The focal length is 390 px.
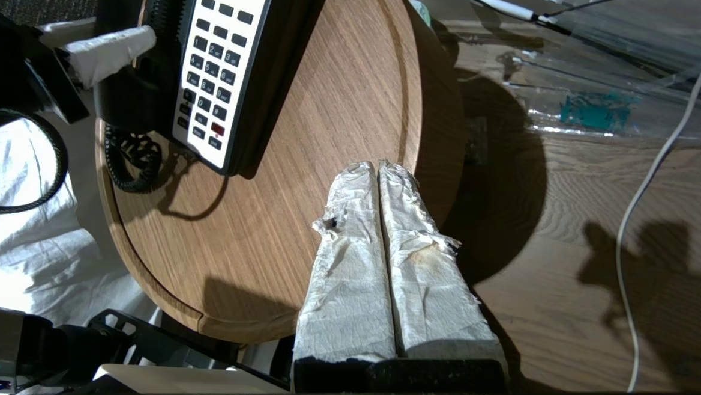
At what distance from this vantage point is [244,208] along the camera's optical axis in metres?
0.362

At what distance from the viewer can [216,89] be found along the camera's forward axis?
1.059ft

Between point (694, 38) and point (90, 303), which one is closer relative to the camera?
point (694, 38)

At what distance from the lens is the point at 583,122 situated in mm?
706

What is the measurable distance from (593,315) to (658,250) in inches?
6.86

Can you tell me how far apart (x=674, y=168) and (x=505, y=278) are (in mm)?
373

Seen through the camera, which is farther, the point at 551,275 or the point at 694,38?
the point at 551,275

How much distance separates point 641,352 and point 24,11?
1160mm

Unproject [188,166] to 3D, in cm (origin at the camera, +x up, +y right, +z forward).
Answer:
(3.3, -17.0, 39.9)

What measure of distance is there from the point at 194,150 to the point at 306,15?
0.154m

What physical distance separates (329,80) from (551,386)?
2.769ft

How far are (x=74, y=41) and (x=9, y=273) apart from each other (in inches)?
19.31

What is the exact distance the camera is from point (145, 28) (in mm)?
306

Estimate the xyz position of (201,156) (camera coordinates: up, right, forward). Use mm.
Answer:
(37, -135, 346)

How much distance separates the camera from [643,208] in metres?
0.728

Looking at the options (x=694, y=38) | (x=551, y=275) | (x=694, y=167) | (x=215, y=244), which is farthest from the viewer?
(x=551, y=275)

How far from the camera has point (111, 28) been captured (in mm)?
312

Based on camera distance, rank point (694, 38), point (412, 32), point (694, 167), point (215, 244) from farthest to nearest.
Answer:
point (694, 167)
point (694, 38)
point (215, 244)
point (412, 32)

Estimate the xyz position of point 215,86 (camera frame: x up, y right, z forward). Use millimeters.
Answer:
(94, -114, 322)

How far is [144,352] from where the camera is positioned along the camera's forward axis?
0.617 metres

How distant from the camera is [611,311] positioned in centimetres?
76.6

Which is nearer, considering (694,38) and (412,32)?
(412,32)

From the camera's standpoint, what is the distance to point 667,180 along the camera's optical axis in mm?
707
